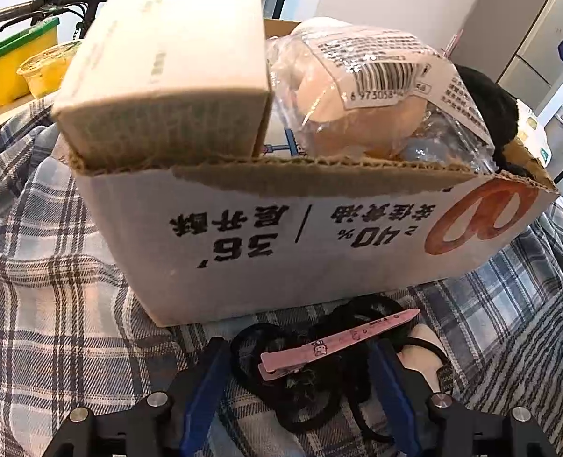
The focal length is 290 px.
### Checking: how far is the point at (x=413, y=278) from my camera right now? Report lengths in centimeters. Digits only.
15

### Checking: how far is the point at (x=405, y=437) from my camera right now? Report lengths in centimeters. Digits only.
6

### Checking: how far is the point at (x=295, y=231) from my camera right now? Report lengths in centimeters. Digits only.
8

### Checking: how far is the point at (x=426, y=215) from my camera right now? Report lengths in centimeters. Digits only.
9

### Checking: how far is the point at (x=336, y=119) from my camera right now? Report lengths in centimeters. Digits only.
7

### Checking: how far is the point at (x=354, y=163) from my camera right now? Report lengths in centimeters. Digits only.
7

